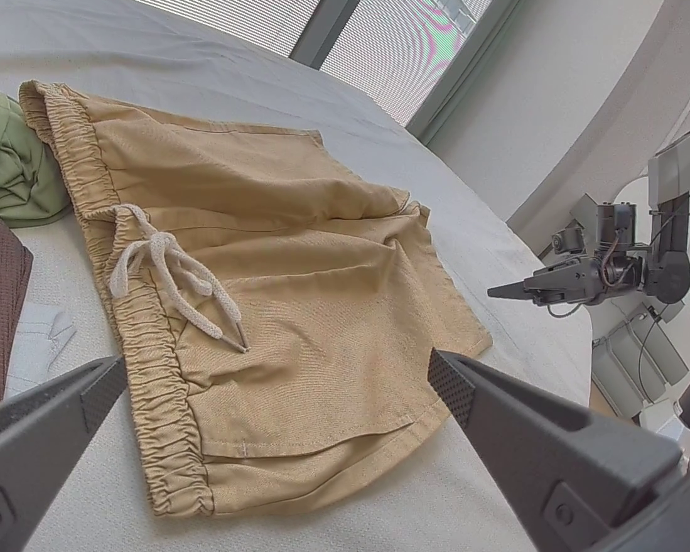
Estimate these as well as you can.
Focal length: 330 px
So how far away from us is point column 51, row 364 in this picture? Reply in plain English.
12.4 centimeters from the camera.

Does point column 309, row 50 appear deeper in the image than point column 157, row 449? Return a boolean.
true

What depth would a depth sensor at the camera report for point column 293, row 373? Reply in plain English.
Somewhere near 22.2 centimeters.

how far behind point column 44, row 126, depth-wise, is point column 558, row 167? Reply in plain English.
168.0 centimeters, approximately.

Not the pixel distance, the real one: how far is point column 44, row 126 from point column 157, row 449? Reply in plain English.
Best guess: 22.6 centimeters.

